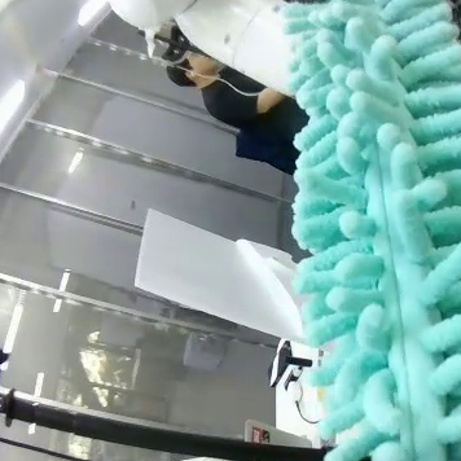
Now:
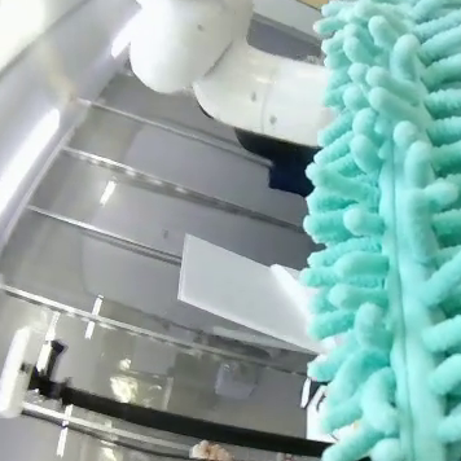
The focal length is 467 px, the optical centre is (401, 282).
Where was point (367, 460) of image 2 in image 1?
on the gripper
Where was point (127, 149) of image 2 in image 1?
[95, 119]
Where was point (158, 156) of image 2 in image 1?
[125, 125]
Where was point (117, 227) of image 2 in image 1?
[83, 199]
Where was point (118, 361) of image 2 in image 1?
[86, 334]
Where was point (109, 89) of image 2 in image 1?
[76, 59]
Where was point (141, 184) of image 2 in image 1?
[108, 154]
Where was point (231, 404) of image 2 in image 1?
[200, 378]
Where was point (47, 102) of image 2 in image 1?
[12, 74]
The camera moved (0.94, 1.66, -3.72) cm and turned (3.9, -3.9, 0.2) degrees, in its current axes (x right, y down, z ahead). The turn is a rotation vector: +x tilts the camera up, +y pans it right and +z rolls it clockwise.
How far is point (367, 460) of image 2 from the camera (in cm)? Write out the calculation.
Same point in image 1: it moves with the camera, so can't triangulate
Depth by eye ≈ 10.1 cm
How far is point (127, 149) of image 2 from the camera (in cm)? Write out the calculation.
Same point in image 1: (95, 119)
Lens distortion: too large to triangulate
Depth by eye ≈ 283.2 cm
